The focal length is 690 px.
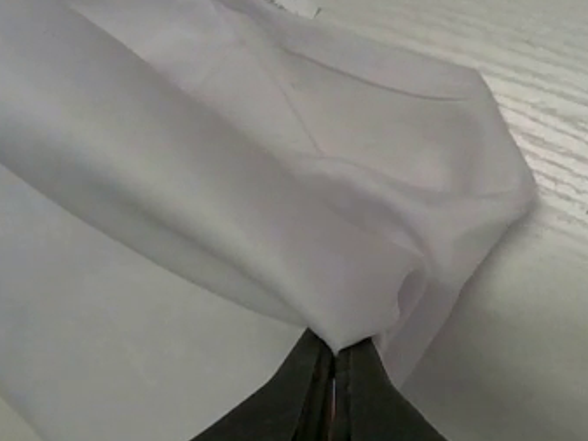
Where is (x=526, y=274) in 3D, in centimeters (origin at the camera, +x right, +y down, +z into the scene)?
(8.2, 1.9, 23.4)

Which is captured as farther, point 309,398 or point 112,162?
point 112,162

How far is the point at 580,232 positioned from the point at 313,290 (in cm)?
13.4

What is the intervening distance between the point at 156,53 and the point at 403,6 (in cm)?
10.3

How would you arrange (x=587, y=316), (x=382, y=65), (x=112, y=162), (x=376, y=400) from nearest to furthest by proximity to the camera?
(x=376, y=400) < (x=112, y=162) < (x=587, y=316) < (x=382, y=65)

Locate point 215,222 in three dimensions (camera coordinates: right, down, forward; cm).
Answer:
(-1.6, 0.1, 14.6)

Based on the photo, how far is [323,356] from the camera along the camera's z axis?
0.392ft

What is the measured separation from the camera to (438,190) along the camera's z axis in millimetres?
244

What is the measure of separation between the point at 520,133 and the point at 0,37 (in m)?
0.163

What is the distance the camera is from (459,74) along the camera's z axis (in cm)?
24.7

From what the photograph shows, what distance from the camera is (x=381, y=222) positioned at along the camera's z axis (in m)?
0.234

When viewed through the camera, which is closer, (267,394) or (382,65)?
(267,394)

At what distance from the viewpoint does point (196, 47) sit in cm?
28.5

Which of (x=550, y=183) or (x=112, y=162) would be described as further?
(x=550, y=183)

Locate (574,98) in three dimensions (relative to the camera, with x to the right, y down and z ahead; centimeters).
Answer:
(9.8, -4.3, 23.1)

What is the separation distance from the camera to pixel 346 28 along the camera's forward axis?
26.4 cm

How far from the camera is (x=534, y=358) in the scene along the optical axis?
0.231 metres

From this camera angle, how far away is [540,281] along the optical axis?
0.232 metres

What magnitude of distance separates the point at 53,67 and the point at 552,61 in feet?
0.531

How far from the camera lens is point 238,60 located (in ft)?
0.914

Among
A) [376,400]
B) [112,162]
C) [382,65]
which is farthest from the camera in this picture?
[382,65]

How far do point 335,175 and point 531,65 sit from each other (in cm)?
8.0

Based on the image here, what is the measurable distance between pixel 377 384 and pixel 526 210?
14.9cm
